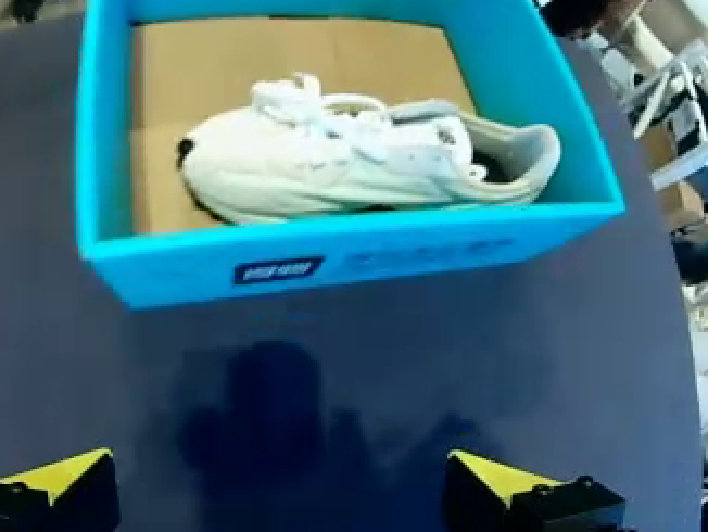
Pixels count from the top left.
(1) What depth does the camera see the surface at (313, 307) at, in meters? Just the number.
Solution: 0.363
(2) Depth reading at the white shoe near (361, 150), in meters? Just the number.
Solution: 0.294
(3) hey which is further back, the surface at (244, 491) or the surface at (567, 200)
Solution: surface at (567, 200)
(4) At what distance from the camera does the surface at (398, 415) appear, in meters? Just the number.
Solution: 0.361
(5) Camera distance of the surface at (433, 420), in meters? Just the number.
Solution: 0.369
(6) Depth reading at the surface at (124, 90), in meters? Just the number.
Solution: 0.337
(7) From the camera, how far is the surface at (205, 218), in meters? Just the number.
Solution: 0.352
